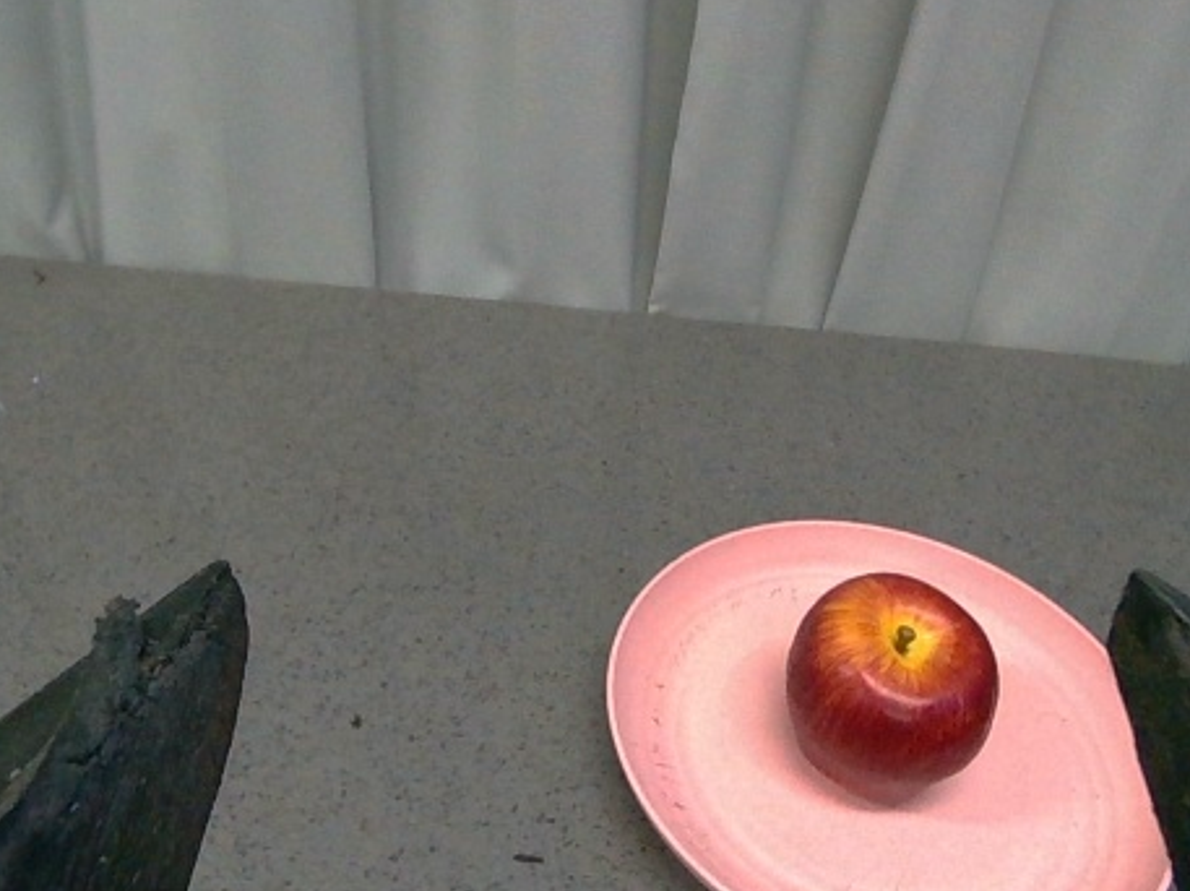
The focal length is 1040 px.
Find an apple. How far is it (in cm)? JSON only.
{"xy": [891, 676], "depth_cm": 38.3}
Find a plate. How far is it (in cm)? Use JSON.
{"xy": [1024, 866], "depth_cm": 39.1}
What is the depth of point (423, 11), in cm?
66.1
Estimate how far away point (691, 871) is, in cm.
36.0
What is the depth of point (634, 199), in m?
0.713
